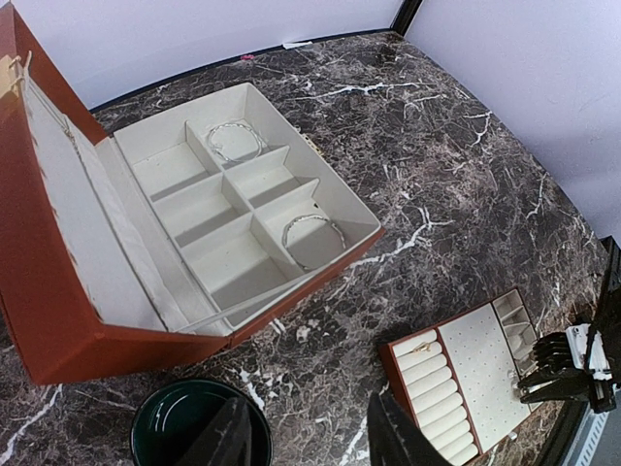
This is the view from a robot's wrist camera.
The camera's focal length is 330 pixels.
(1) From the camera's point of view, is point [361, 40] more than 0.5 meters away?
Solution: yes
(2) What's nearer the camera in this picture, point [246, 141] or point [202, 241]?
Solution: point [202, 241]
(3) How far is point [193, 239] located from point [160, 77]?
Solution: 0.288 meters
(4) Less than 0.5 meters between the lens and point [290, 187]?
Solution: yes
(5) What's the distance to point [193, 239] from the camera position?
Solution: 0.309 meters
